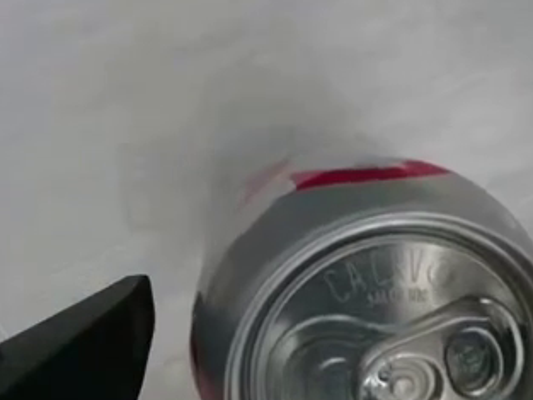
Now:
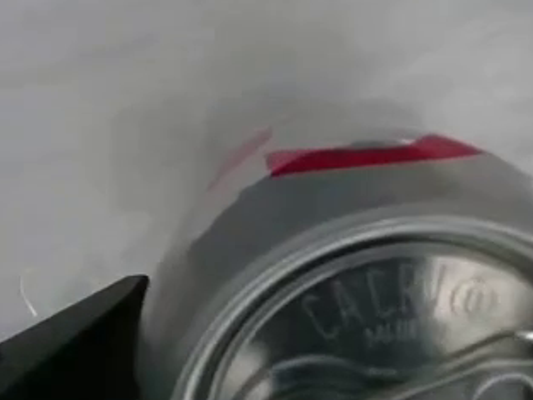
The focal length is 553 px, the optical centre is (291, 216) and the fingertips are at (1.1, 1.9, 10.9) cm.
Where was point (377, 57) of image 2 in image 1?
[366, 105]
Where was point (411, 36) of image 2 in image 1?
[396, 89]
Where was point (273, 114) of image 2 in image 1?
[274, 150]
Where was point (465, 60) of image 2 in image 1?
[448, 110]
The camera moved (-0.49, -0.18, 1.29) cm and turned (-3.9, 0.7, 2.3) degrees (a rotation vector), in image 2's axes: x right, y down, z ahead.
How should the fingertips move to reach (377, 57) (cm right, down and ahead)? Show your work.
In image 1: (366, 105)
Lens distortion: small
Corrected for the turn = (366, 105) rotated by (3.9, -0.7, -2.3) degrees = (355, 63)
Disparity in x = 355 - 377 = -22 px
Pixels from centre = 355 - 291 = 64 px
Depth = (focal length × move right - pixels from centre × move ahead) / disparity = (553 × (-0.49) - 64 × 1.29) / (-22) = (-270.97 - 82.56) / (-22) = -353.53 / (-22) = 16.1 cm
Right of the camera = (x - centre x) × depth / focal length = (377 - 291) × 16.1 / 553 = 2.5 cm
Down from the camera = (y - centre y) × depth / focal length = (57 - 216) × 16.1 / 553 = -4.6 cm
Offset = (right, down, depth) - fingertips = (2.5, -4.6, 16.1) - (1.1, 1.9, 10.9) = (1.4, -6.5, 5.2) cm
Would the fingertips close on that exact spot? no
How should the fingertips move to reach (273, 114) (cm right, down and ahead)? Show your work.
In image 1: (274, 150)
Lens distortion: small
Corrected for the turn = (274, 150) rotated by (3.9, -0.7, -2.3) degrees = (264, 112)
Disparity in x = 264 - 273 = -9 px, too small to triangulate
Depth by eye ≈ 17.1 cm
Right of the camera = (x - centre x) × depth / focal length = (273 - 291) × 17.1 / 553 = -0.6 cm
Down from the camera = (y - centre y) × depth / focal length = (114 - 216) × 17.1 / 553 = -3.2 cm
Offset = (right, down, depth) - fingertips = (-0.6, -3.2, 17.1) - (1.1, 1.9, 10.9) = (-1.7, -5.1, 6.2) cm
Would the fingertips close on that exact spot? no
